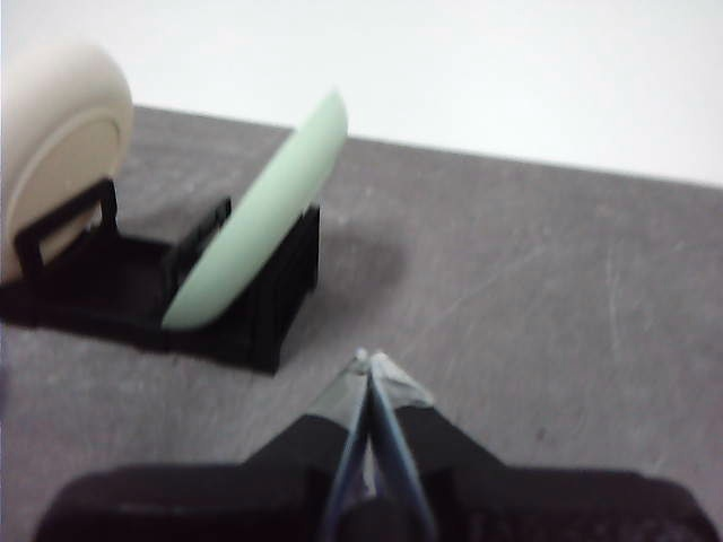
Depth of the spot at pixel (406,357) from the viewer? Answer: 38 centimetres
What's the camera's distance to the spot at pixel (540,85)? Answer: 71 centimetres
The spot at pixel (556,445) or the spot at pixel (136,47): which one is farther away from the camera? Answer: the spot at pixel (136,47)
Camera-to-spot at pixel (652,136) range? Answer: 72 centimetres
